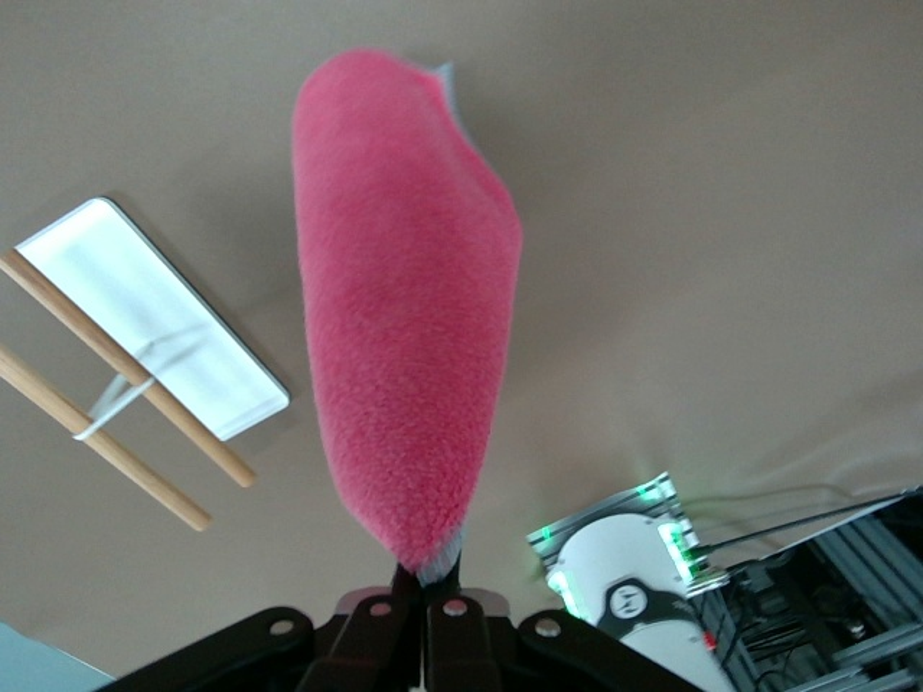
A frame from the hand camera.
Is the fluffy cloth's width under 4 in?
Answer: yep
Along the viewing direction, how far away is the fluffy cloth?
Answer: 6 in
